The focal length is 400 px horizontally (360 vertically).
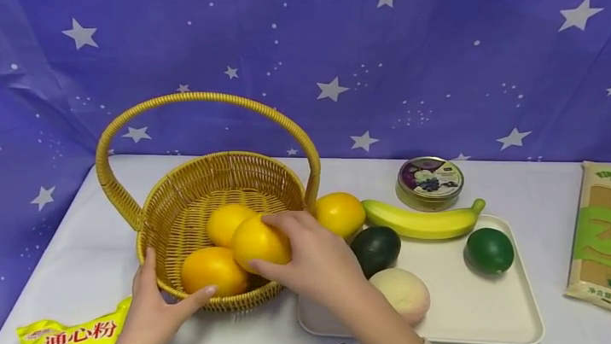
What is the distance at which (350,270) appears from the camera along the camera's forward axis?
0.375m

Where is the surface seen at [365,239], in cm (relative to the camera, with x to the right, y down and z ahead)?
(7.9, 9.8, 52.1)

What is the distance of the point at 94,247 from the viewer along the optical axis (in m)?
0.573

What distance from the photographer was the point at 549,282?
534mm

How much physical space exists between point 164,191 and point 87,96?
0.199 meters

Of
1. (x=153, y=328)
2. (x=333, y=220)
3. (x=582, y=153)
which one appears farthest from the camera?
(x=582, y=153)

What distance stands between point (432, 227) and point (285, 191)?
223mm

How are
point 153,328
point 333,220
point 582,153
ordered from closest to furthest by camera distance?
point 153,328
point 333,220
point 582,153

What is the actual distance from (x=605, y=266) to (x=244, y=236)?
18.81 inches

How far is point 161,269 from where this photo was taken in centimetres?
53.5

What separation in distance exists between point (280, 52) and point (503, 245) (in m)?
0.418

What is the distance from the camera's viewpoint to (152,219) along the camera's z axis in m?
0.550

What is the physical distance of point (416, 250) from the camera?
1.853ft

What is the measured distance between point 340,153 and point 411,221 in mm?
214

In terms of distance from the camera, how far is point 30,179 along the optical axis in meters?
0.552

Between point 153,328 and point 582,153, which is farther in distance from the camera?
point 582,153

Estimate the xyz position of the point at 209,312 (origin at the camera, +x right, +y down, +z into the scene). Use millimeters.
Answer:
(-126, 204, 502)

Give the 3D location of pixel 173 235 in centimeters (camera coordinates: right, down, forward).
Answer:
(-19.9, 10.6, 58.8)

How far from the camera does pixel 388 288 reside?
0.459 meters

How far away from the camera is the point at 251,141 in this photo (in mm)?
689

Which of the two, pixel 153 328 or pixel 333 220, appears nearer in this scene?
pixel 153 328

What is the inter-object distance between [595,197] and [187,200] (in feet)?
2.064
